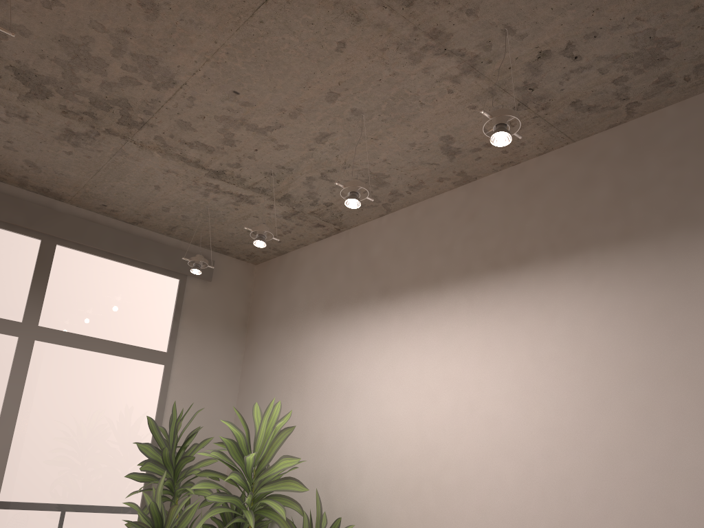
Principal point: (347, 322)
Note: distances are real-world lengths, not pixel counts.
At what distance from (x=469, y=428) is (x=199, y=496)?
2220 mm

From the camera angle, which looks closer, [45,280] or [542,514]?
[542,514]

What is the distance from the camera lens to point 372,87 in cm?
268

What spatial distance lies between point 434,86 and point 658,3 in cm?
89

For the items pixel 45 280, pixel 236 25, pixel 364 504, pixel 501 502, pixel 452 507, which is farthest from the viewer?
pixel 45 280

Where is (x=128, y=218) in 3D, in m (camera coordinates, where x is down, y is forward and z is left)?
(-0.77, 4.49, 1.62)

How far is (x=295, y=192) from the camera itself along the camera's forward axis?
3.78 m

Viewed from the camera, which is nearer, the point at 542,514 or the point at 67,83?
the point at 542,514

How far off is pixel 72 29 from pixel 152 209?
1838mm

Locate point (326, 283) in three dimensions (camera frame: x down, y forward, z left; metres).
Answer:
(-0.28, 4.34, 0.15)

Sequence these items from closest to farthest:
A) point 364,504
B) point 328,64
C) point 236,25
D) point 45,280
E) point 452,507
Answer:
point 236,25 < point 328,64 < point 452,507 < point 364,504 < point 45,280

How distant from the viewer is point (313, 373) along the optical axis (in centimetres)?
422

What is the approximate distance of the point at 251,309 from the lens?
514 cm

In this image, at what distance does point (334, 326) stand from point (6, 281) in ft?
7.20

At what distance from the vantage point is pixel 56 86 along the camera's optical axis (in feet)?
9.58

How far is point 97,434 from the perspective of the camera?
4.26 metres

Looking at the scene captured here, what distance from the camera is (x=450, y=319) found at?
10.9 ft

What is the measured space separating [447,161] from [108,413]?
2.91 metres

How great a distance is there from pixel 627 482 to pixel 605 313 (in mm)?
706

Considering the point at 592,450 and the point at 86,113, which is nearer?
the point at 592,450

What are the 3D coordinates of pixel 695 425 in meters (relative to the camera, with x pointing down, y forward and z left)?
(0.38, 2.23, -1.28)

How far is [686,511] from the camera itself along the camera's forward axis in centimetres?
219

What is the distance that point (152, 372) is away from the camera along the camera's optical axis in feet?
15.0
